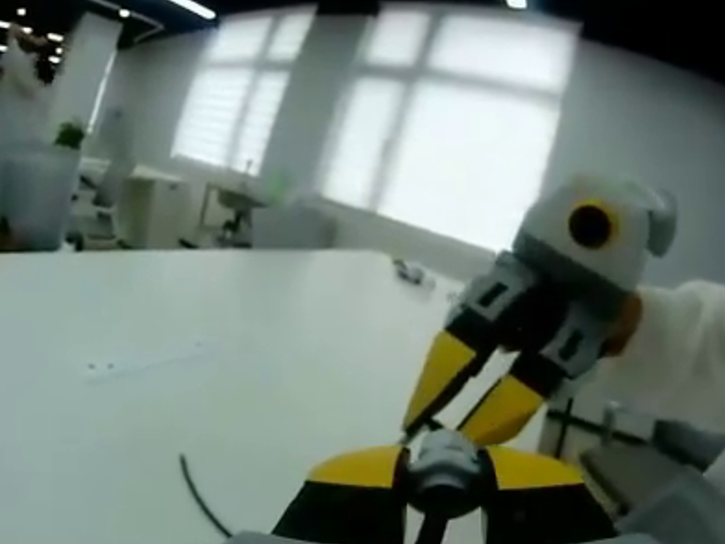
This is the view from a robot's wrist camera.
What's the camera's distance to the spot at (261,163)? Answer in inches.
128.1
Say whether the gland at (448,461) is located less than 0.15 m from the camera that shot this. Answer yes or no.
yes
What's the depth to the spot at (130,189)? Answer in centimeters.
281.1
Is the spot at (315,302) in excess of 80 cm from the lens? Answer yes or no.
yes
